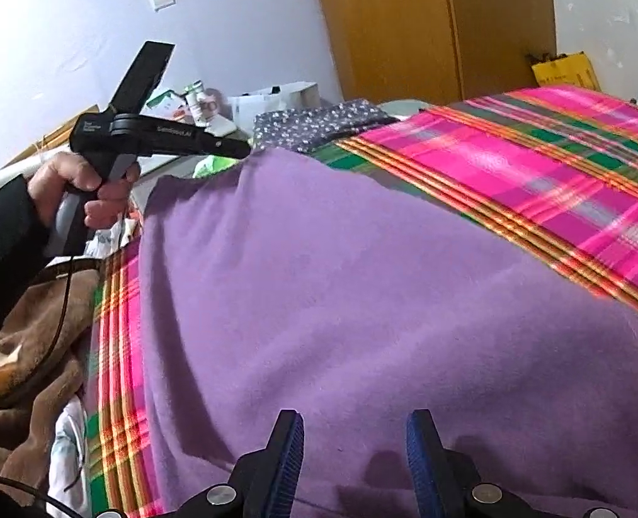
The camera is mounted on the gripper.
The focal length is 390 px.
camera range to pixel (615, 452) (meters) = 0.088
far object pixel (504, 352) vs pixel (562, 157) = pixel (562, 157)
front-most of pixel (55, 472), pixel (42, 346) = pixel (55, 472)
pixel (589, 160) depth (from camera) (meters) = 0.296
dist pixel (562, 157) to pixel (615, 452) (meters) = 0.303
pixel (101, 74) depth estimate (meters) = 1.280
